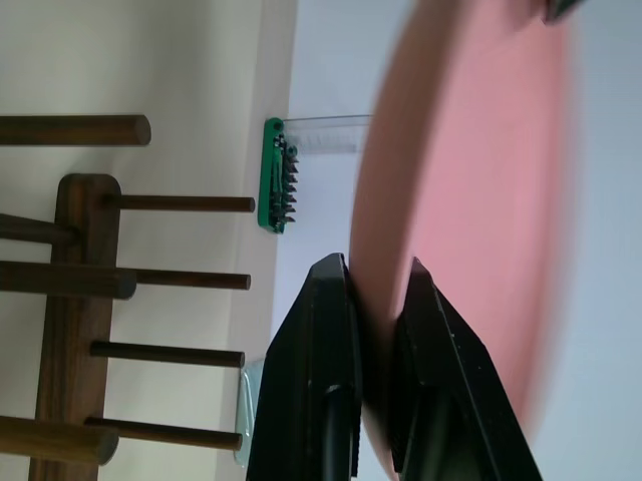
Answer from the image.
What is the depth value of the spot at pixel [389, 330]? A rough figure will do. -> 68mm
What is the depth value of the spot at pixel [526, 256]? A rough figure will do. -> 214mm
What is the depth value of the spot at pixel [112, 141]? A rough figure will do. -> 115mm
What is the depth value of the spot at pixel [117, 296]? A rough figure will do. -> 109mm
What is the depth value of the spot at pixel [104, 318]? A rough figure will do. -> 214mm
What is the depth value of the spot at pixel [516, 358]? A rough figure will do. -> 201mm
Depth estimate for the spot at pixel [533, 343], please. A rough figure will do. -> 212mm
